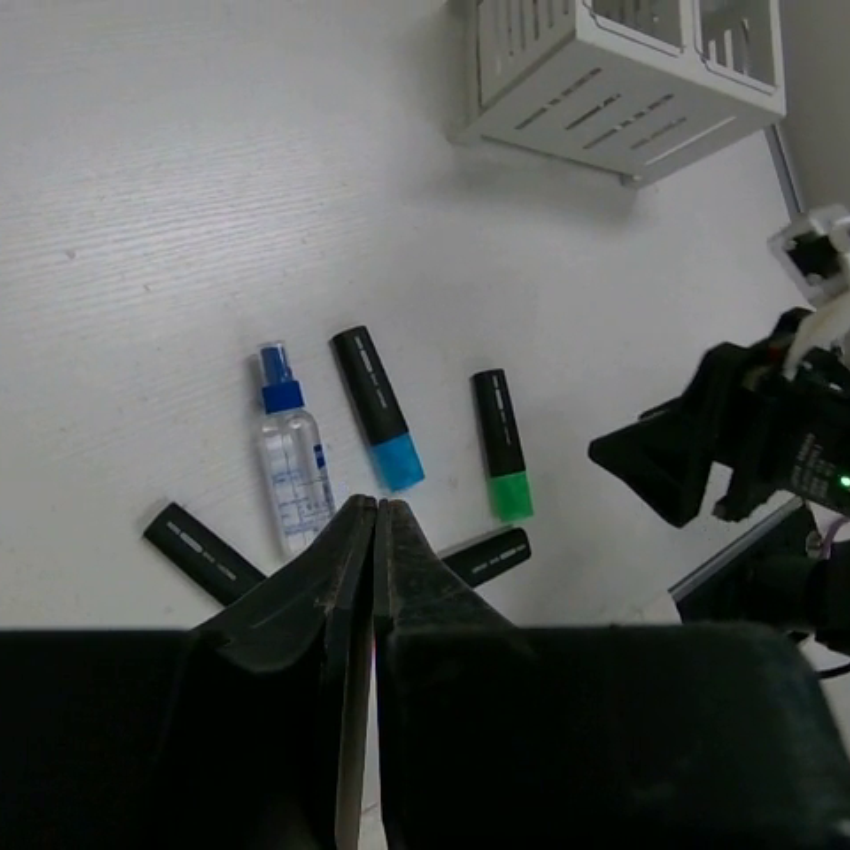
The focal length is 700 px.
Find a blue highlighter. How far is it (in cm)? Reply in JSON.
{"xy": [360, 367], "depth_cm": 42.5}
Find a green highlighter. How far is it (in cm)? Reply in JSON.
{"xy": [510, 494], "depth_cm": 47.2}
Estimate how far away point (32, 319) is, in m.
0.353
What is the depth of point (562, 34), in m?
0.385
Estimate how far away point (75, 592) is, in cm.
35.3
